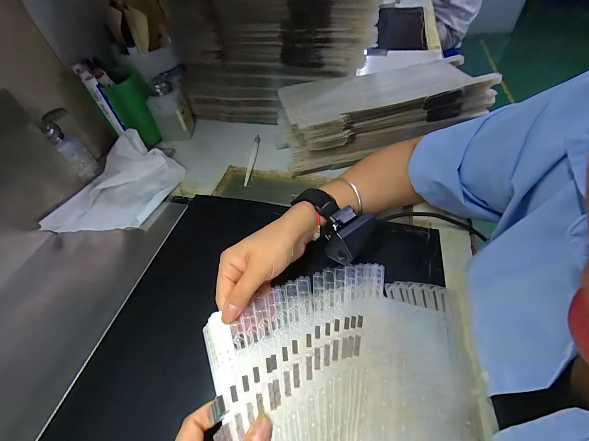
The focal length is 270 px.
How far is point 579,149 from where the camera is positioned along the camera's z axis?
0.163m

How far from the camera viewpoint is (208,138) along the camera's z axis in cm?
54.5

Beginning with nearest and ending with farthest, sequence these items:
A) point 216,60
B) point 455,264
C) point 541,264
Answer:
point 541,264 < point 455,264 < point 216,60

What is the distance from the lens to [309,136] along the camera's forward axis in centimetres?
38.6

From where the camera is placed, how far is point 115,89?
0.448 metres

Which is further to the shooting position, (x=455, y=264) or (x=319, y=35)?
(x=319, y=35)

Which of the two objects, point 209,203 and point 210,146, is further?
point 210,146

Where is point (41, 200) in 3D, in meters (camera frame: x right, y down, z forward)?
(-0.349, -0.027, 0.381)

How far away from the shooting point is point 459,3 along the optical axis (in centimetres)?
146.2

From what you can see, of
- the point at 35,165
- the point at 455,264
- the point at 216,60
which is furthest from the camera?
the point at 216,60

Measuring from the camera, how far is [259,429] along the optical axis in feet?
0.679

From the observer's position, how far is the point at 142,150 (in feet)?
1.469

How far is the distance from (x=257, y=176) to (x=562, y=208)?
369mm

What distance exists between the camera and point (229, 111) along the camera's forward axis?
1.814 ft

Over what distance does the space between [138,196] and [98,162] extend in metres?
0.112

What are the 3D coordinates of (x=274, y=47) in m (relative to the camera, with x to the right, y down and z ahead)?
(-0.033, -0.284, 0.448)

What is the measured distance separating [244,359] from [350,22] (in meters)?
0.447

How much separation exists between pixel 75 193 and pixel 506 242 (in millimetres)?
546

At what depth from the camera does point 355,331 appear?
0.265 m

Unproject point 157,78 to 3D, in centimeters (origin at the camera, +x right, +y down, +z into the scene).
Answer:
(-25.0, -25.9, 50.1)

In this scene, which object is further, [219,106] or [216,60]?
[219,106]

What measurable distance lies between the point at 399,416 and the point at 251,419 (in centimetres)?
12.0
